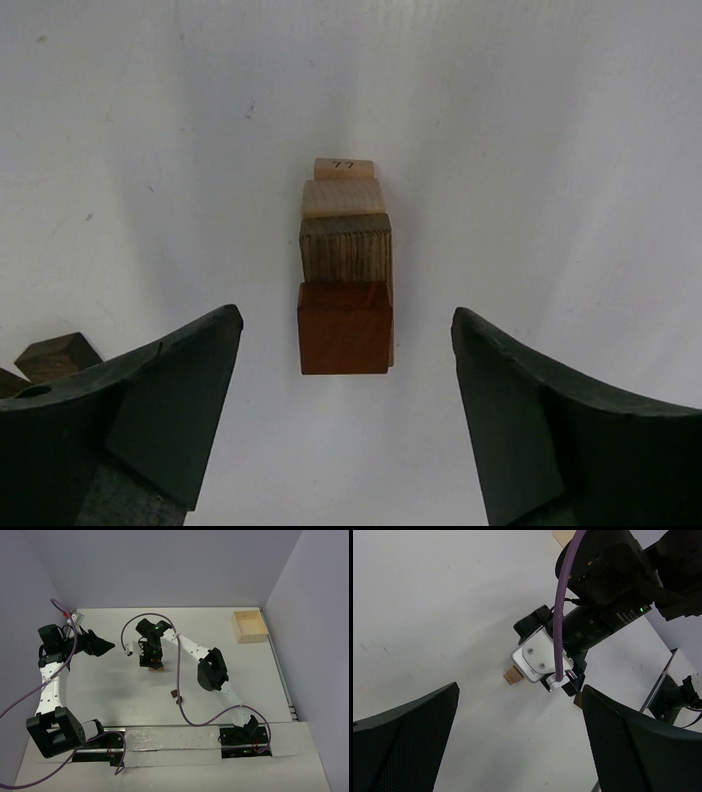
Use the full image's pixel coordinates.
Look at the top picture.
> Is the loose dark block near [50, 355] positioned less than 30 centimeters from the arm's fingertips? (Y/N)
Y.
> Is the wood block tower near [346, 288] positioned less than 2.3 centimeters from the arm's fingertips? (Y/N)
Y.
